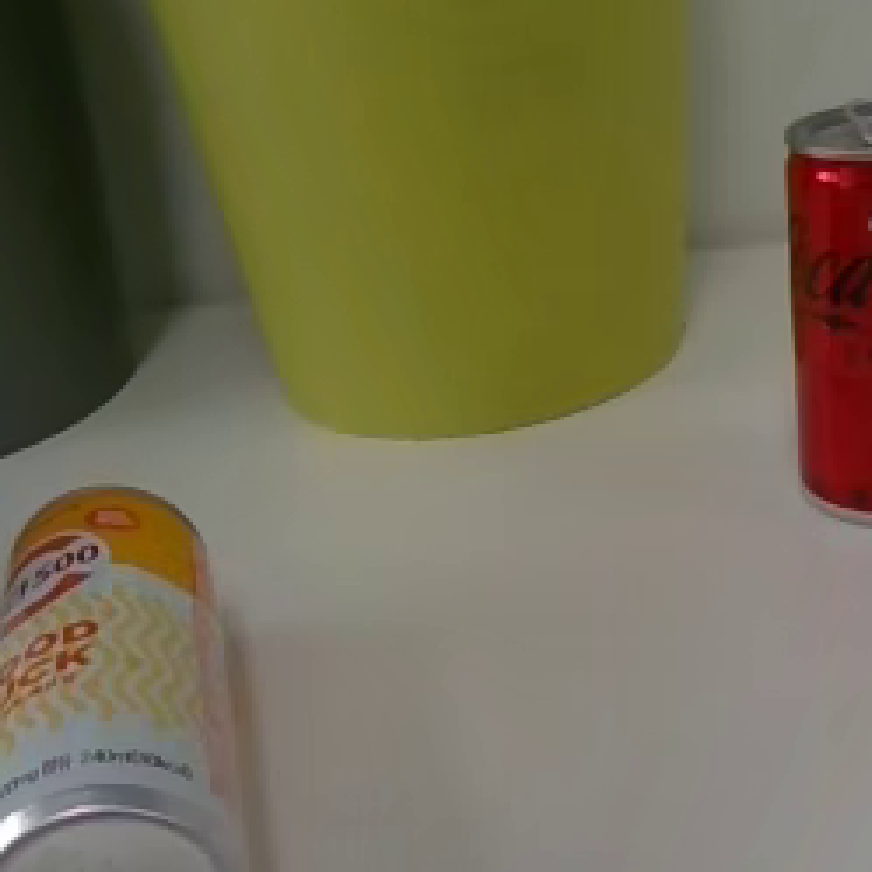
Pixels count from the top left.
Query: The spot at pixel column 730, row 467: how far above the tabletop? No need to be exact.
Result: 0.00m
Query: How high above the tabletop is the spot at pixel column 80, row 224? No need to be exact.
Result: 0.07m
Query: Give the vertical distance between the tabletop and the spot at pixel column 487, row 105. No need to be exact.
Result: 0.11m
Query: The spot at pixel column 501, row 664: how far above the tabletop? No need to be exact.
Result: 0.00m
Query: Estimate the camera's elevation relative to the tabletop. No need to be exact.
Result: 0.20m
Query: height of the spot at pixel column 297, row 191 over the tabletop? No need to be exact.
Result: 0.09m
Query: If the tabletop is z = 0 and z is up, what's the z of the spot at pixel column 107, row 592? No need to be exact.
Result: 0.05m
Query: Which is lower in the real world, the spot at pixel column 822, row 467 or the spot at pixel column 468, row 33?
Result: the spot at pixel column 822, row 467
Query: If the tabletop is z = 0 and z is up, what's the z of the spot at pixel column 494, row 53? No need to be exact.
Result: 0.12m
